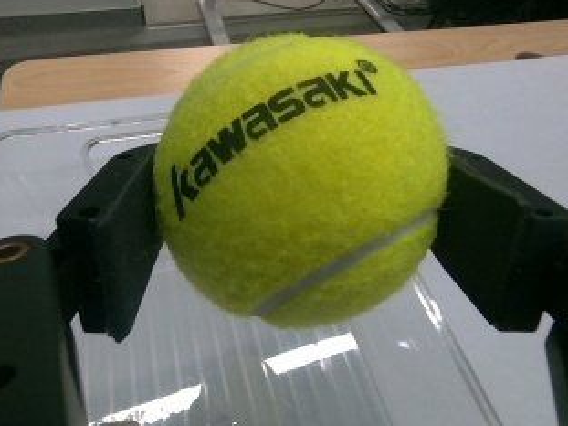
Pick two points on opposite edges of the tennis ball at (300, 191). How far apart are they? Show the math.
Physical size ≈ 5.3 cm
Endpoints: (300, 35), (300, 326)
Size in the image = 326 - 35 = 291 px
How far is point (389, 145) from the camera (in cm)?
6.2
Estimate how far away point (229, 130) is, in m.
0.063
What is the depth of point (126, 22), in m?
1.597
